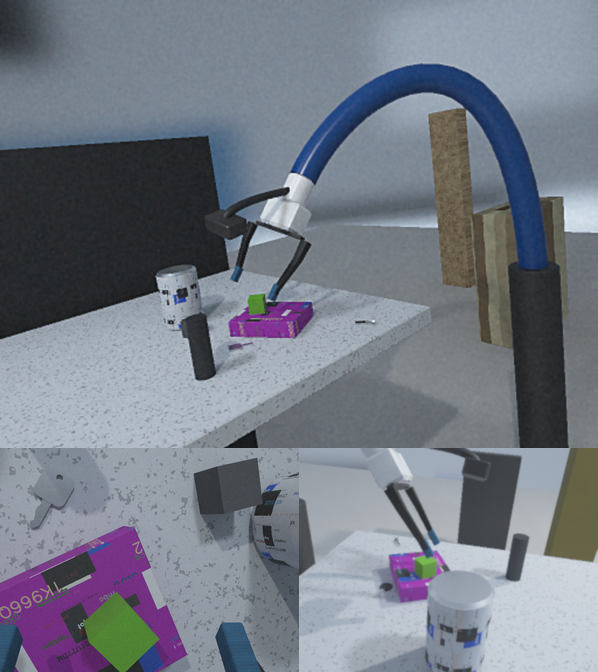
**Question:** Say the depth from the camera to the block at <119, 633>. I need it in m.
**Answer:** approx. 0.141 m

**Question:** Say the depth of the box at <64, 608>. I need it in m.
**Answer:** approx. 0.156 m

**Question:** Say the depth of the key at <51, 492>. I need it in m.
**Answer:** approx. 0.167 m

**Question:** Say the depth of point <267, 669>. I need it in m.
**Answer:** approx. 0.255 m

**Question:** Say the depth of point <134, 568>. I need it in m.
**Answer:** approx. 0.167 m

